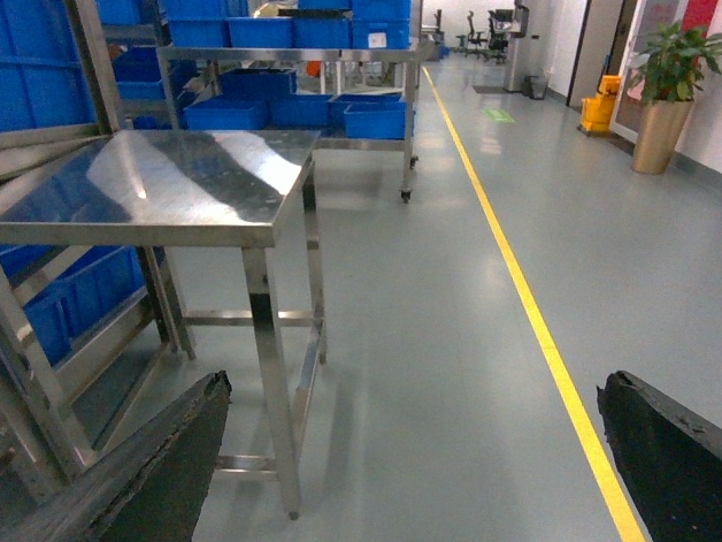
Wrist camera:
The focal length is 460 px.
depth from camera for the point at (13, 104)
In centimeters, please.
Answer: 101.5 cm.
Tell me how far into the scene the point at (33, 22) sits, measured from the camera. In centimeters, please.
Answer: 106.0 cm.
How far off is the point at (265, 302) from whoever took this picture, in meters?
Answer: 0.772 m.
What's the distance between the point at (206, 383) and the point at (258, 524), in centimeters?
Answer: 117.9 cm.
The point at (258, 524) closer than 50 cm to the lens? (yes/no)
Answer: No.
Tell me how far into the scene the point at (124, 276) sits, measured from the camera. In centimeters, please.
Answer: 149.7 cm.
